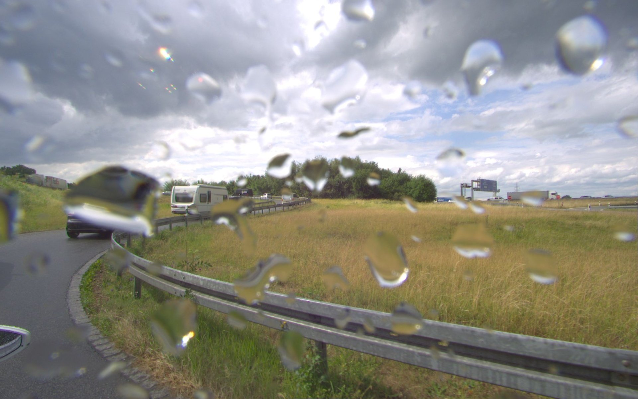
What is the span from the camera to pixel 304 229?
779 inches

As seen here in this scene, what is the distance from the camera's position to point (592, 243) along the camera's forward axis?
57.0 ft

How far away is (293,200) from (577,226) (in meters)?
34.9

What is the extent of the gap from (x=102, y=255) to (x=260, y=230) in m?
8.96

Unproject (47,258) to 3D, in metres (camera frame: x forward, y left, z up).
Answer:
(9.15, 7.63, -1.41)

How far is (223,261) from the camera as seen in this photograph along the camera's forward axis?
9315 mm

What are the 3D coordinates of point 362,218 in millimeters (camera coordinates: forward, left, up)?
(26961, -3563, -1011)

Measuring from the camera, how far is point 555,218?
2487cm

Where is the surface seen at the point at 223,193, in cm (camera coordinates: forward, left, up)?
(2931, 859, 109)

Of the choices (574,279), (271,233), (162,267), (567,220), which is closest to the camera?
(574,279)

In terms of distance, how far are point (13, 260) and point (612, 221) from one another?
1354 inches

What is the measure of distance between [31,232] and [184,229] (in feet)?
21.5

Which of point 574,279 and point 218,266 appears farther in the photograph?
point 218,266

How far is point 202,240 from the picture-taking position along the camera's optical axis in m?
13.4

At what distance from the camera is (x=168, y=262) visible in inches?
355

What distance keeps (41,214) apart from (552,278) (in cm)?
3163

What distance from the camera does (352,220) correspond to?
84.9 ft

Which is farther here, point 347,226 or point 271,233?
point 347,226

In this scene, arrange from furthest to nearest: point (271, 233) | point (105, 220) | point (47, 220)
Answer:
1. point (47, 220)
2. point (271, 233)
3. point (105, 220)

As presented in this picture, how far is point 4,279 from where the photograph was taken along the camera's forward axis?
6585mm

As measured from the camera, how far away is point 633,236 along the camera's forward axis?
61.6 ft

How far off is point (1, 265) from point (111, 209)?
259 inches

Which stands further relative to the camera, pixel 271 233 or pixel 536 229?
pixel 536 229
